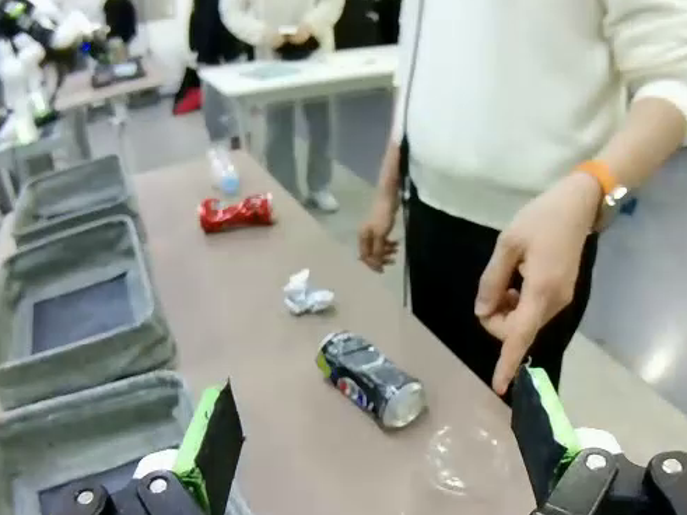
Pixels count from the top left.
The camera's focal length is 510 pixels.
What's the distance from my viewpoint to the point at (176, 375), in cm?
44.5
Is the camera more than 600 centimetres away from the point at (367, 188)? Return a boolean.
False
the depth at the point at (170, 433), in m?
0.460
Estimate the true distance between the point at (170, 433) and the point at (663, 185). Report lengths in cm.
338.1
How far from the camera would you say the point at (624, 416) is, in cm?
144.3
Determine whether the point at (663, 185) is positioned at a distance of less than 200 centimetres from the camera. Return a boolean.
False
